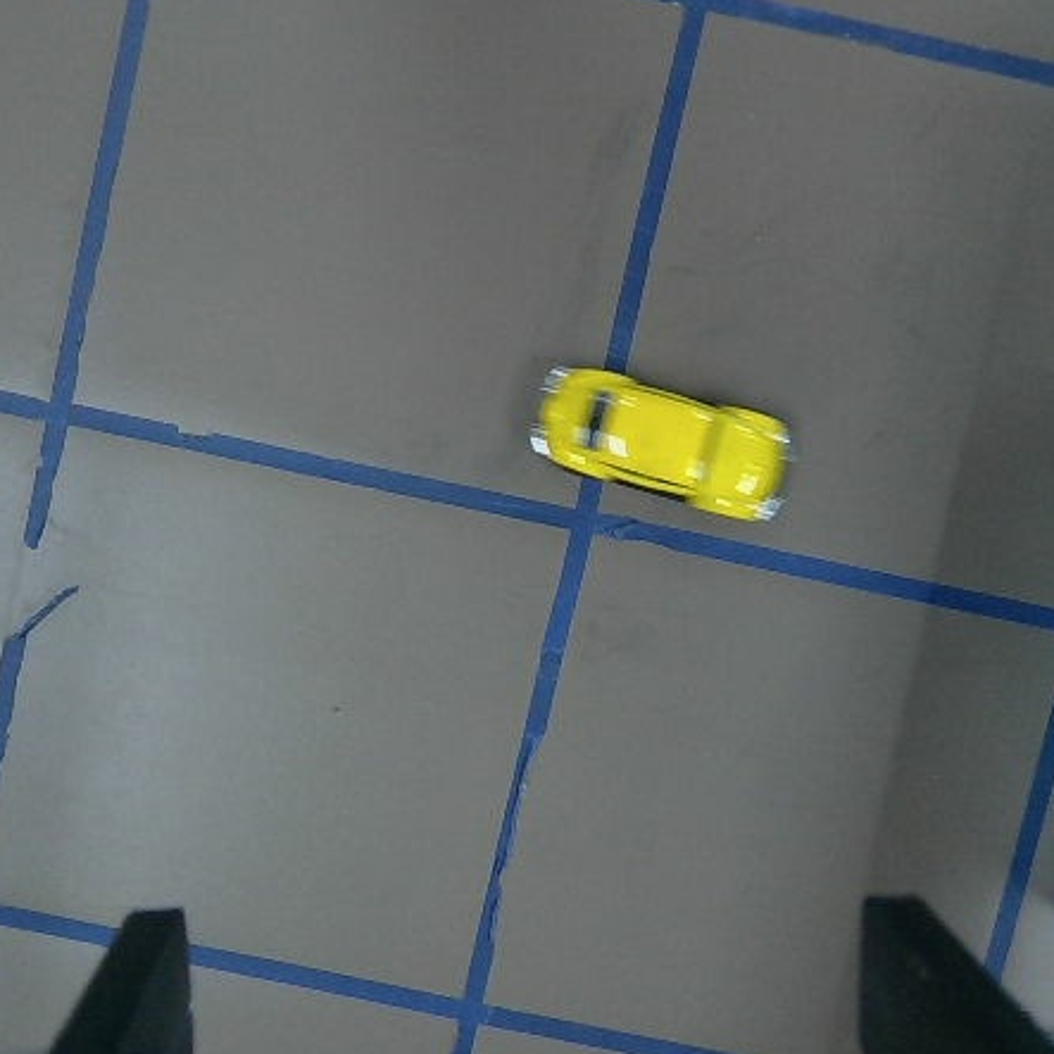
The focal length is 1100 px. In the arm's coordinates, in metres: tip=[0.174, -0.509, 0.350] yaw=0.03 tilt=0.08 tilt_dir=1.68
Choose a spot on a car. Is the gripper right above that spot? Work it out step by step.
Car: at (607, 427)
Where the gripper would land: (470, 642)
Error right in the picture ≈ 0.063 m
Error up in the picture ≈ 0.098 m
Picture right, in the arm's axes = (cos(yaw), sin(yaw)) = (cos(0.03), sin(0.03)) = (1.000, 0.030)
Picture up, in the arm's axes = (-sin(yaw), cos(yaw)) = (-0.030, 1.000)
Move = error right * picture right + error up * picture up = 0.063 * (1.000, 0.030) + 0.098 * (-0.030, 1.000) = (0.060, 0.100) m
Target = tip + move = (0.174, -0.509) + (0.060, 0.100) = (0.234, -0.409) m
Length of the move = sqrt(0.060^2 + 0.100^2) = 0.117 m
Lined up (within 0.02 m)? 0.117 >= 0.02, so no
